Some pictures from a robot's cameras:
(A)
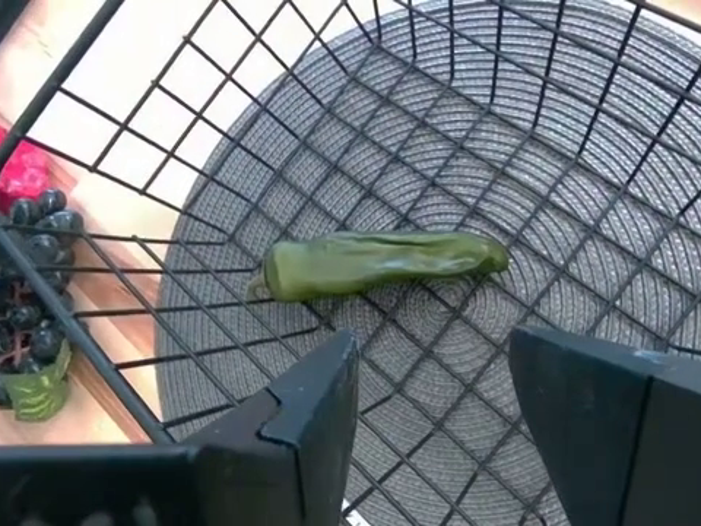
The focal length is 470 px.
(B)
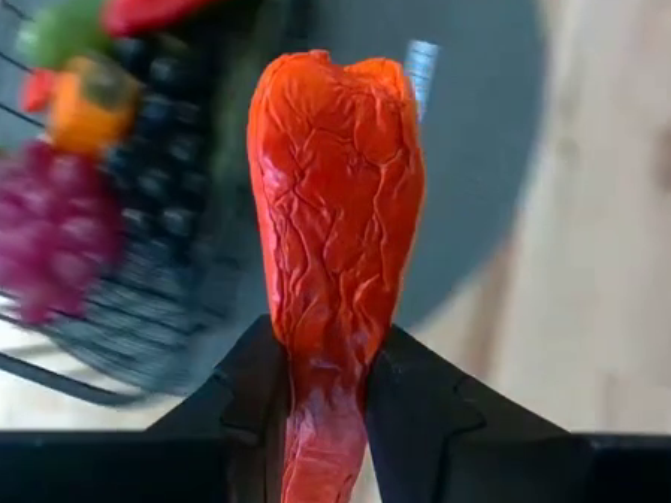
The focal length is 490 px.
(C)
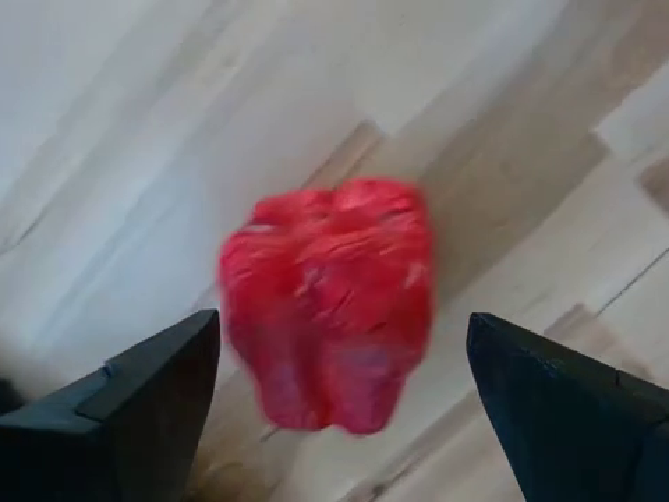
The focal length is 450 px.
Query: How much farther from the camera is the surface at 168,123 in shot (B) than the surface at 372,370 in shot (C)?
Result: 11.5 centimetres
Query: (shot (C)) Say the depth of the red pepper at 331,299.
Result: Roughly 10.7 centimetres
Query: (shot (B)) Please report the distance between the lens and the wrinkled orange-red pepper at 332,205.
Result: Roughly 7.6 centimetres
